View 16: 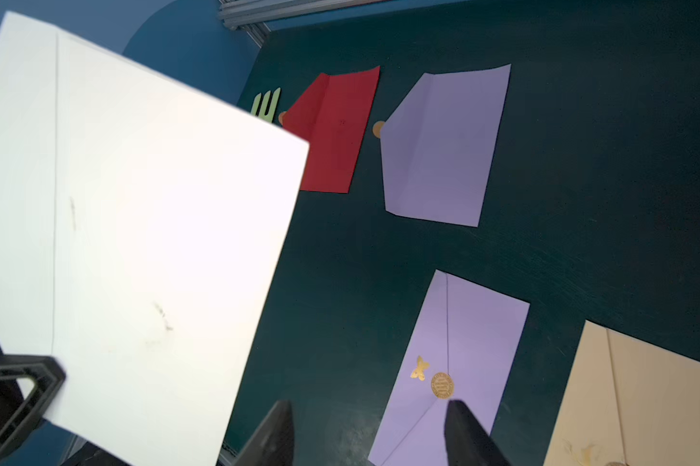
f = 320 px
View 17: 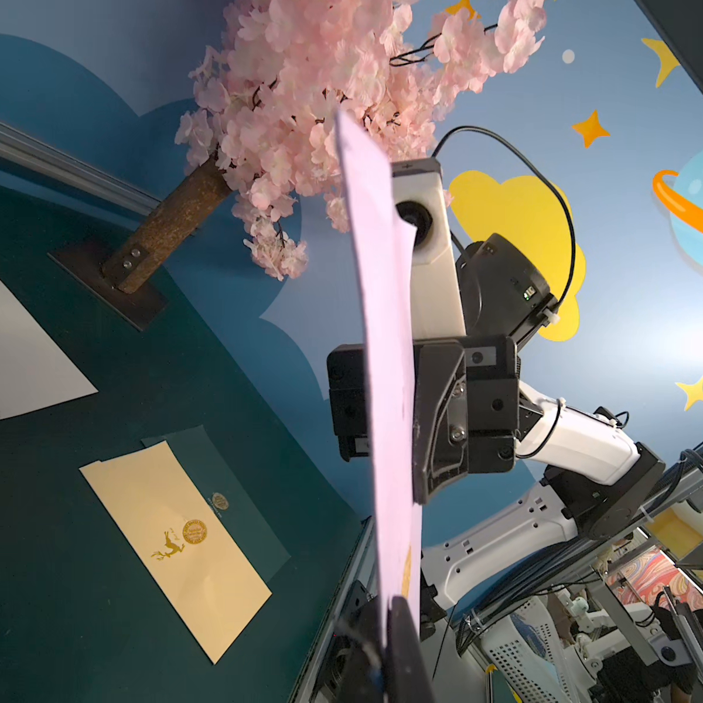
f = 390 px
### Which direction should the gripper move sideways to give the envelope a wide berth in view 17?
right

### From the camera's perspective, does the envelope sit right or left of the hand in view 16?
left

